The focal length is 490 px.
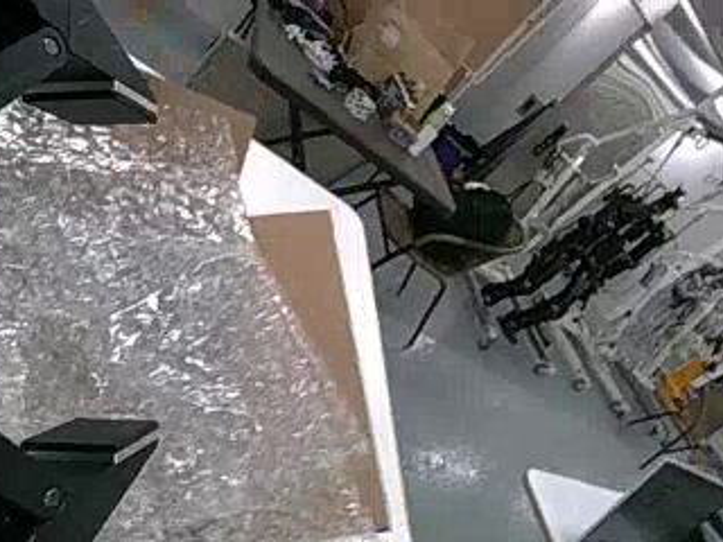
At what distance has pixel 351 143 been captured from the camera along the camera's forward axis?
1352 millimetres

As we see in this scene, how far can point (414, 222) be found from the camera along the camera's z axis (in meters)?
2.057

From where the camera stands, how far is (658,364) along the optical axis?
473.2cm

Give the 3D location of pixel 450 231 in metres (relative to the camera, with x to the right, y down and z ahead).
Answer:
(0.356, -0.158, 1.944)

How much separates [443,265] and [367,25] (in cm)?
95.7

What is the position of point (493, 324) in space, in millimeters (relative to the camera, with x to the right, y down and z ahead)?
(873, 351, 3213)

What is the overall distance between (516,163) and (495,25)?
1.362m

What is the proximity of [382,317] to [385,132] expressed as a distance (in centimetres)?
107.8

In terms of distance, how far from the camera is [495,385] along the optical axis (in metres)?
2.813

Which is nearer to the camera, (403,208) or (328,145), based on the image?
(403,208)

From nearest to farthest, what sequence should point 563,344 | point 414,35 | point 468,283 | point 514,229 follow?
point 414,35 < point 514,229 < point 468,283 < point 563,344

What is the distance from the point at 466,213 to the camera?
1961 mm

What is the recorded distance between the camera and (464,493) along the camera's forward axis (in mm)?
2024

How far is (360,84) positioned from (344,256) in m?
1.068

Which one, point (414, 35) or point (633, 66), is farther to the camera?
point (633, 66)

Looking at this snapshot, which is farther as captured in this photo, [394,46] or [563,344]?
[563,344]

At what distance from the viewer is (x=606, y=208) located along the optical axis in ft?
9.010

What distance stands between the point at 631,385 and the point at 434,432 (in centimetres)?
336.0

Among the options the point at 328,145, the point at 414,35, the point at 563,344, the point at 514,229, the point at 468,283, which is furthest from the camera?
the point at 563,344

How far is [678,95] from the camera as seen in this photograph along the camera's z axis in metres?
5.194

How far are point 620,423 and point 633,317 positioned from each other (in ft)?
3.635

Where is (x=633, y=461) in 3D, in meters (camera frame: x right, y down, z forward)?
(2.010, 1.412, 3.530)

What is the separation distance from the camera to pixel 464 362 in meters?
2.724
